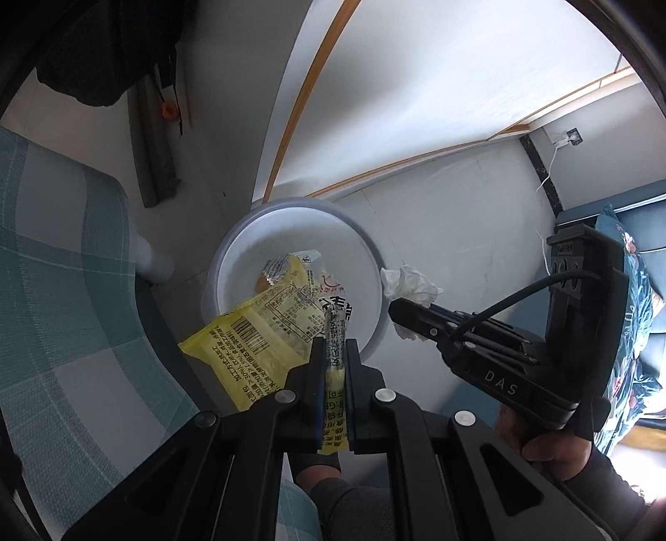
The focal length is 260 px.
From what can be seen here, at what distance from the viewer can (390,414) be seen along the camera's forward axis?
0.227 ft

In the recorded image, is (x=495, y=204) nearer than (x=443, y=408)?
No

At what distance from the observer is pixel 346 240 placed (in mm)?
307

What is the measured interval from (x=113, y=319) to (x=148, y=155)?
419 mm

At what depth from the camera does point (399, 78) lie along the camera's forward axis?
155 mm

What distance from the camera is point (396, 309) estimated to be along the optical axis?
0.508ft

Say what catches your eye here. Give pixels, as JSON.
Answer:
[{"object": "tissue", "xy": [406, 283]}, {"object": "floral cushion", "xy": [637, 312]}, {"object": "teal plaid cushion", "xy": [63, 291]}, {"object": "white round bin", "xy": [375, 266]}, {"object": "yellow snack wrapper", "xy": [254, 333]}]

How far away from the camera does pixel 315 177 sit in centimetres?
32.2

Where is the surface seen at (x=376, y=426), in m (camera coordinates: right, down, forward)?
(0.013, 0.043, 0.068)

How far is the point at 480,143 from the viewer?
0.66 m

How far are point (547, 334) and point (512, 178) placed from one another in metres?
1.10

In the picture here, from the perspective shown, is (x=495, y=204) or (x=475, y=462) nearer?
(x=475, y=462)

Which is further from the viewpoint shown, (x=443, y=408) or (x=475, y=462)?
(x=443, y=408)

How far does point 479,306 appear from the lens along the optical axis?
0.66m

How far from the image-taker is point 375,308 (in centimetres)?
29.1

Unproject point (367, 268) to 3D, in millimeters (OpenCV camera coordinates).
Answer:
(42, -18, 300)

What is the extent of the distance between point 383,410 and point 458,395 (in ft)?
2.01

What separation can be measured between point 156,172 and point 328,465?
635 mm
